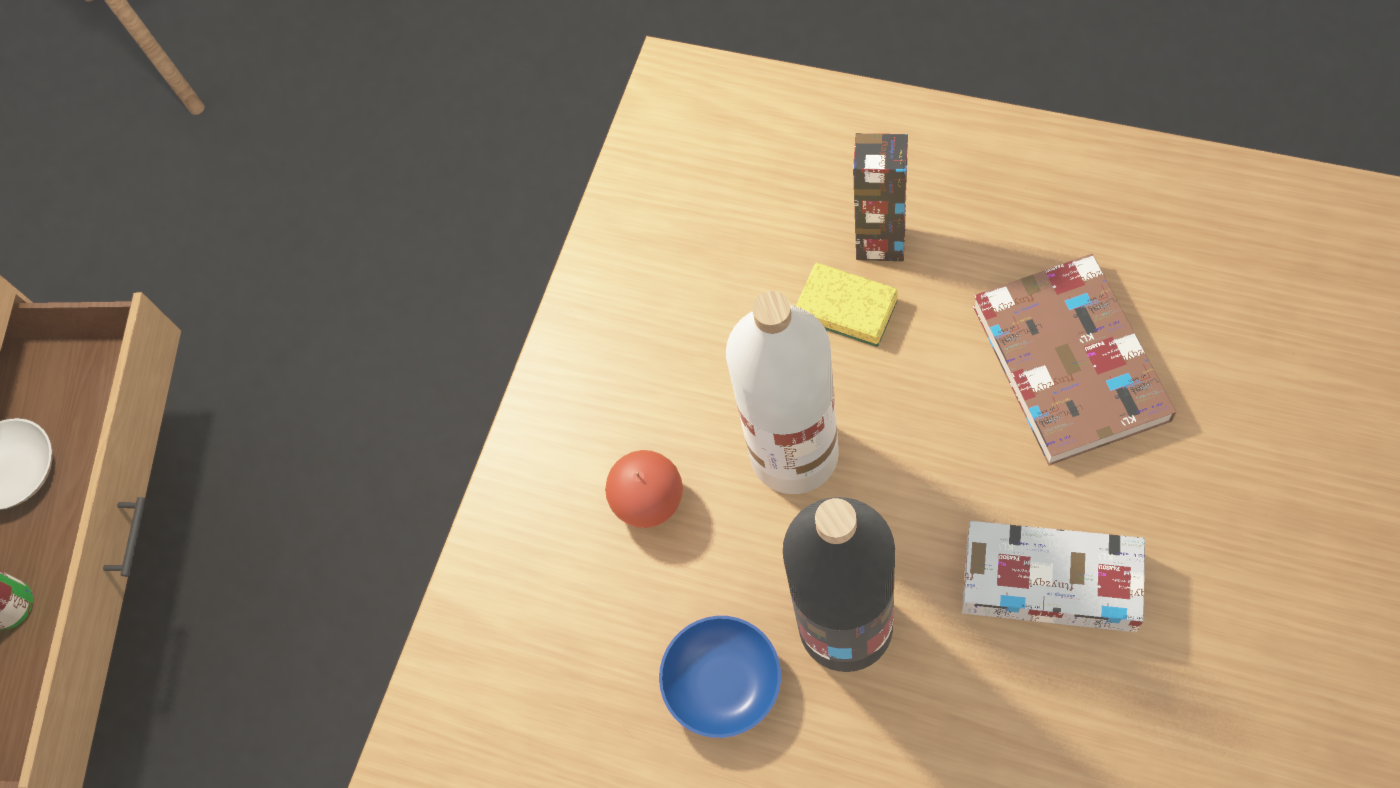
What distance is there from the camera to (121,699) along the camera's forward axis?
2.094 metres

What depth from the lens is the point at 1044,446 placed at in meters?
1.342

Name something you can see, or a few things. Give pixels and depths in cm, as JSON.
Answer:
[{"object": "bottle", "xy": [841, 582], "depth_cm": 106.3}, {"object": "book", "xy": [1072, 359], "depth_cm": 136.1}]

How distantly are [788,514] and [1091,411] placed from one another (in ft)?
1.003

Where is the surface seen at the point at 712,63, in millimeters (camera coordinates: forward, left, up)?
(1585, -14, 374)

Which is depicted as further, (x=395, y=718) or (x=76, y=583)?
(x=76, y=583)

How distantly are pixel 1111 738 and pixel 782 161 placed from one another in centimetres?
68.3

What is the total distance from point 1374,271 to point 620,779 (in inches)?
34.89

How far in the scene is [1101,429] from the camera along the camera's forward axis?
132.9 cm

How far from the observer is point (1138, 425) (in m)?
1.326

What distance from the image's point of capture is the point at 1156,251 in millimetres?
1424

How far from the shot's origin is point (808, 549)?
3.480 feet

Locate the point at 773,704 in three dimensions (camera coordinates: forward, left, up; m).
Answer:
(1.257, -0.066, -0.279)

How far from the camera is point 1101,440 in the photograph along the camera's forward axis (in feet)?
4.386

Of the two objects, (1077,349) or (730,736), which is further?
(1077,349)

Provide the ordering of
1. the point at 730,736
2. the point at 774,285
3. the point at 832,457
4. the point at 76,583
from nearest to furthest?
1. the point at 730,736
2. the point at 832,457
3. the point at 774,285
4. the point at 76,583

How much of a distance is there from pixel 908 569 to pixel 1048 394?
0.218 m

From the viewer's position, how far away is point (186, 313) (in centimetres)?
235.8
